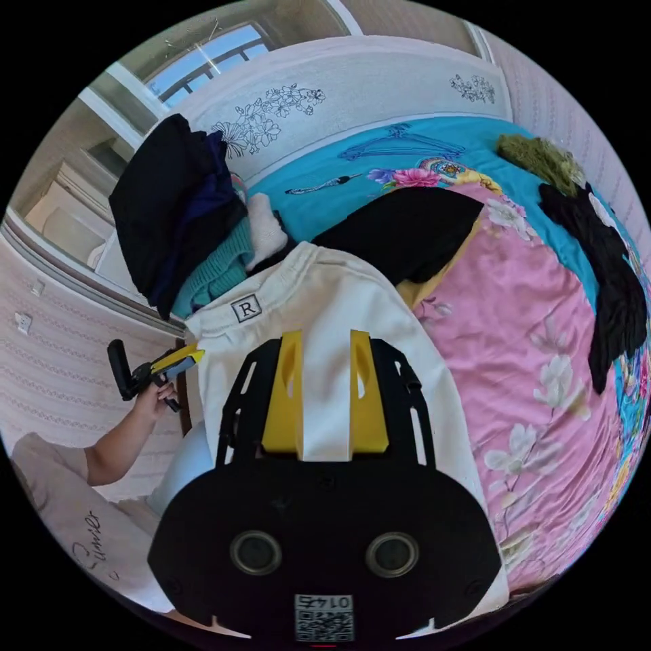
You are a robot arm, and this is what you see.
point x=250, y=419 distance from viewpoint - 7 cm
estimated depth of point x=459, y=354 - 22 cm
range to point x=336, y=241 - 29 cm
